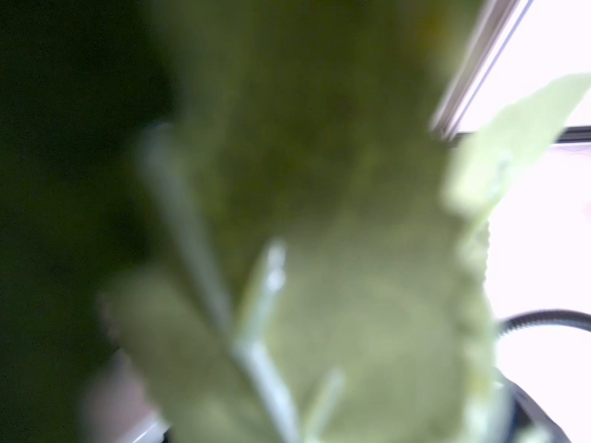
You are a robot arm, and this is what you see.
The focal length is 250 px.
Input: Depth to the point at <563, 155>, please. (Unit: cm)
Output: 65.2 cm from the camera.
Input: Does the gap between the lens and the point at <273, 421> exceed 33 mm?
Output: Yes.
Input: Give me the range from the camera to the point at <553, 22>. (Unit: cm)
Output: Close to 44.8 cm.
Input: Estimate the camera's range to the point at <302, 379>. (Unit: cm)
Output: Close to 7.5 cm.
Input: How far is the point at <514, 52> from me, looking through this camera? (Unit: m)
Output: I'd say 0.499 m.
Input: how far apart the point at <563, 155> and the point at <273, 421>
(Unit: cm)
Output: Around 94.5 cm.
